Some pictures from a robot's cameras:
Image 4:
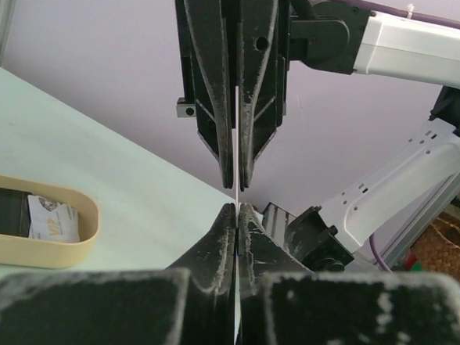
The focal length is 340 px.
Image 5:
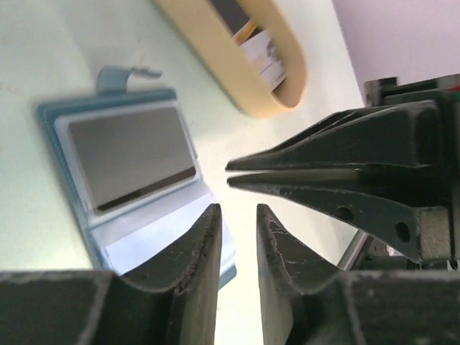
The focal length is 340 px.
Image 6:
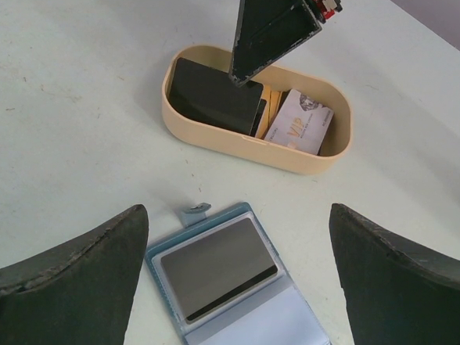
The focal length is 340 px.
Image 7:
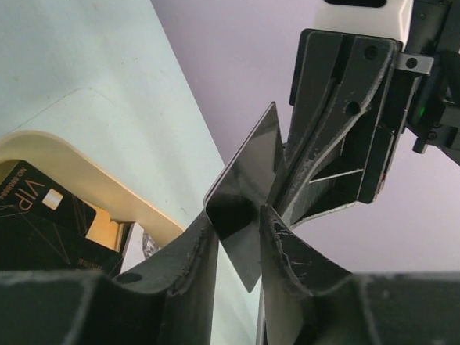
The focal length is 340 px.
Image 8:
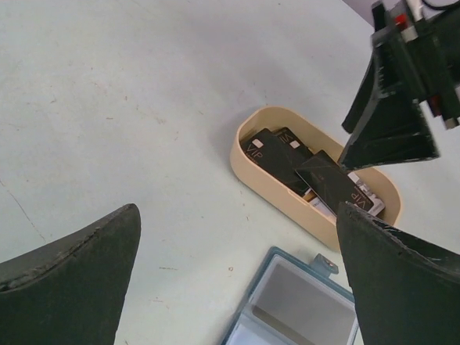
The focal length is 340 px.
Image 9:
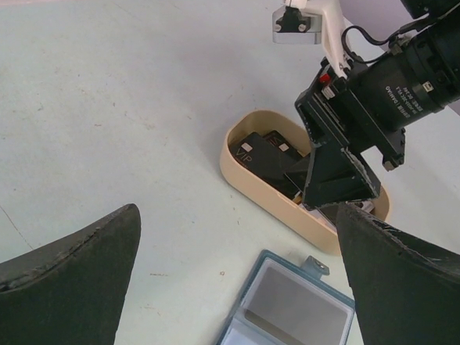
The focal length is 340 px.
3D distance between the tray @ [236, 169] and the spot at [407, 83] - 17.2cm
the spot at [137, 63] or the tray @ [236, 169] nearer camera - The tray @ [236, 169]
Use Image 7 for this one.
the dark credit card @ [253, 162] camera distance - 14.1cm
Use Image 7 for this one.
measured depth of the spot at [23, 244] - 16.6cm
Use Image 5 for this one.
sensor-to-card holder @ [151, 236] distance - 21.6cm
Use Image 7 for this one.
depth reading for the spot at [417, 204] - 65.0cm
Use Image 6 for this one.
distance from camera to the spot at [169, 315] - 26.4cm
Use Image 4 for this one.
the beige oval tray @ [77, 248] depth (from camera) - 36.5cm
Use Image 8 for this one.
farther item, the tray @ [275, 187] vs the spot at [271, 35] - The spot at [271, 35]
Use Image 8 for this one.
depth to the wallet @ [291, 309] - 29.5cm
